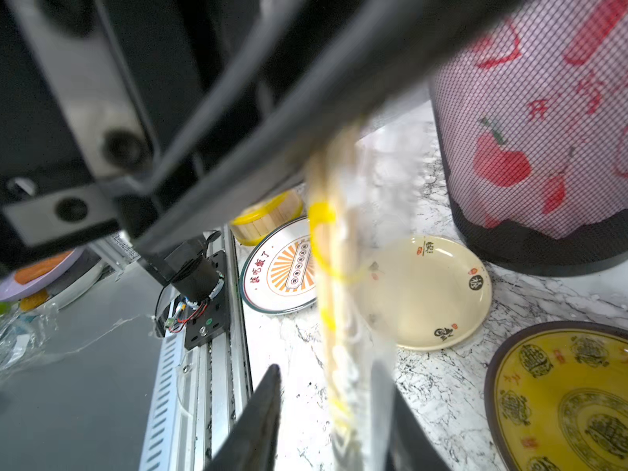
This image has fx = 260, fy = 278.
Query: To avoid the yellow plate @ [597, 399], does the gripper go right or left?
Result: left
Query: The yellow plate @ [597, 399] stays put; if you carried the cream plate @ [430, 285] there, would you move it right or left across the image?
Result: right
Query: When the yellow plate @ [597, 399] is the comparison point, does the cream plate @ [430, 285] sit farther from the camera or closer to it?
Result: farther
